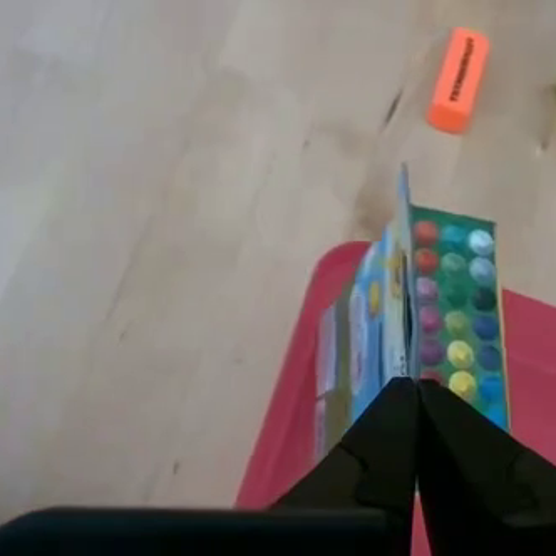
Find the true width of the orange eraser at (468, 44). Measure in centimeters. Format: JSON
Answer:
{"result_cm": 2.2}
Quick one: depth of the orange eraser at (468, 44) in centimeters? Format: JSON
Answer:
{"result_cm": 30.1}
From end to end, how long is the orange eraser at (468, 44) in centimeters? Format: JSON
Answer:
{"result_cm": 6.0}
